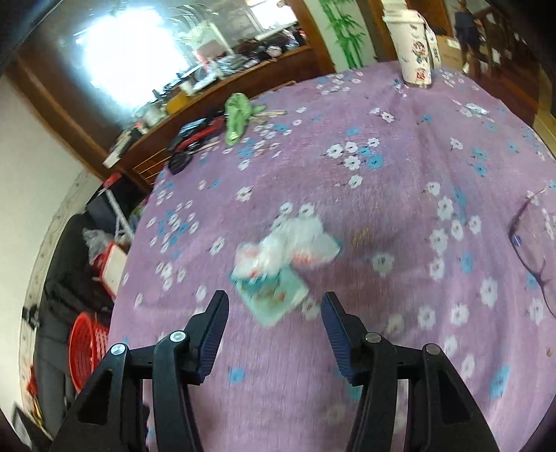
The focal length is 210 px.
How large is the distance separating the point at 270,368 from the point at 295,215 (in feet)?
0.573

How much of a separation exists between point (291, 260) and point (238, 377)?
0.133 meters

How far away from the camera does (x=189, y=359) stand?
0.066 metres

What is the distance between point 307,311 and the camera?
19.2cm

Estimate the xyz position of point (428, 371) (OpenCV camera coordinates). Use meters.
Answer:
(0.054, 0.046, 0.049)

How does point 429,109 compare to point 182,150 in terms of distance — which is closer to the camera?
point 429,109

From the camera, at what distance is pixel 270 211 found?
277 millimetres

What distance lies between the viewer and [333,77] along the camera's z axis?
43.6cm

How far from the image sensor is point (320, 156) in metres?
0.290

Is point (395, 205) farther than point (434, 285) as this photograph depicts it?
Yes

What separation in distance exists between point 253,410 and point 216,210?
0.926 ft

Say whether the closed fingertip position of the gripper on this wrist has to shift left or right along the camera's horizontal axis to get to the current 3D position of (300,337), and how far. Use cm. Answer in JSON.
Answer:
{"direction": "right", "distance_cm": 2.3}

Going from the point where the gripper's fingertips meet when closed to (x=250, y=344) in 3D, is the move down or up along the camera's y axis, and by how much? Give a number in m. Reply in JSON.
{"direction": "down", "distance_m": 0.070}

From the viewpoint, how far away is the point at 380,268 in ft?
0.593

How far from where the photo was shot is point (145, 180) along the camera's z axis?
1.082 m

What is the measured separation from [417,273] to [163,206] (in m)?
0.480

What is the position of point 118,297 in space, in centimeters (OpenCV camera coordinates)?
(-32.5, 12.0, 34.7)

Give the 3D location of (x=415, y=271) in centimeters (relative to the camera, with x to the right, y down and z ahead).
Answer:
(12.9, 2.8, 16.3)

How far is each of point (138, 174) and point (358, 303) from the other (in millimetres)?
1311

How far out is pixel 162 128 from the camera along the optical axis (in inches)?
28.66

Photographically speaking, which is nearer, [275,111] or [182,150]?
[275,111]

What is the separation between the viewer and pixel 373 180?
233mm

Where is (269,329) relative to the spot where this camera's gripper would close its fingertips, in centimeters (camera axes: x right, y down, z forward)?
(-0.6, 5.2, 7.0)

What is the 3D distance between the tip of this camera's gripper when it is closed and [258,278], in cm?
7.8

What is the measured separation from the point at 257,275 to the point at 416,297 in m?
0.150

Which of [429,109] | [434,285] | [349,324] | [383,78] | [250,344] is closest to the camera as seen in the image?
[349,324]

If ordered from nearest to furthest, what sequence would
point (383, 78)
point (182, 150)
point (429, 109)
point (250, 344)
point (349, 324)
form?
point (349, 324) < point (250, 344) < point (429, 109) < point (383, 78) < point (182, 150)
